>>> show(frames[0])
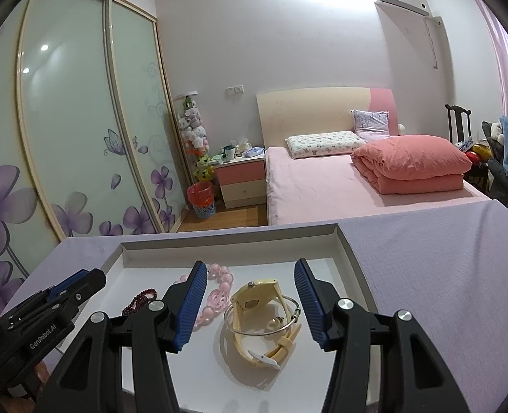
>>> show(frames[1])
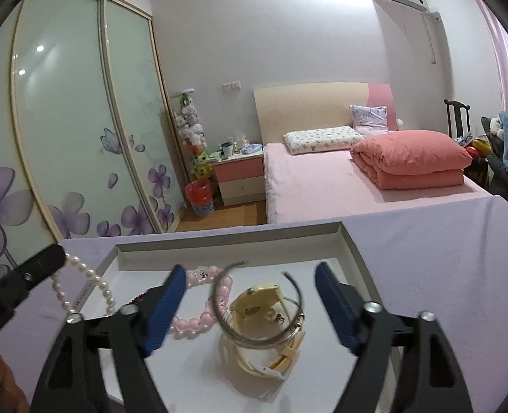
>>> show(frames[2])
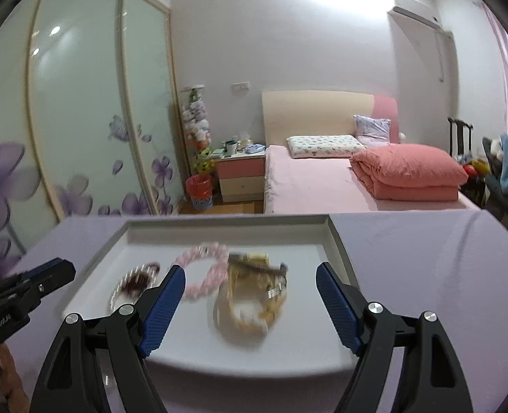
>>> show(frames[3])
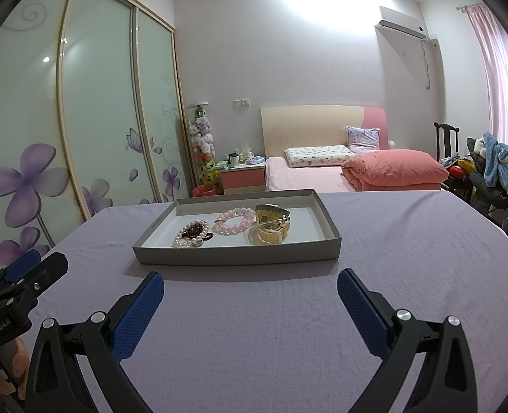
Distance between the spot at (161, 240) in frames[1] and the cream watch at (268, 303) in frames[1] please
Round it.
Measured in 3D, the distance from the spot at (161, 240) in frames[1] to the cream watch at (268, 303) in frames[1] is 17cm.
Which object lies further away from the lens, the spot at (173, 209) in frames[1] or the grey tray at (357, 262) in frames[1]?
For the spot at (173, 209) in frames[1] versus the grey tray at (357, 262) in frames[1], the deeper object is the spot at (173, 209) in frames[1].
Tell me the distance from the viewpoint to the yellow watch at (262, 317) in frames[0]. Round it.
The camera is separated from the yellow watch at (262, 317) in frames[0] by 18cm.
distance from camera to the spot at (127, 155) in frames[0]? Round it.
Looking through the camera, the spot at (127, 155) in frames[0] is about 127cm away.
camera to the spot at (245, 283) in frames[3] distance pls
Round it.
The spot at (245, 283) in frames[3] lies at roughly 26cm from the camera.
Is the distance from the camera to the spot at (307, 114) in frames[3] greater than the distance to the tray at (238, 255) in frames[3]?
yes
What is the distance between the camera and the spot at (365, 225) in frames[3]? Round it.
The spot at (365, 225) in frames[3] lies at roughly 35cm from the camera.
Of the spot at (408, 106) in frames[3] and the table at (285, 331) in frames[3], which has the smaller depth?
Comparing how far the spot at (408, 106) in frames[3] and the table at (285, 331) in frames[3] are from the camera, the nearer is the table at (285, 331) in frames[3].
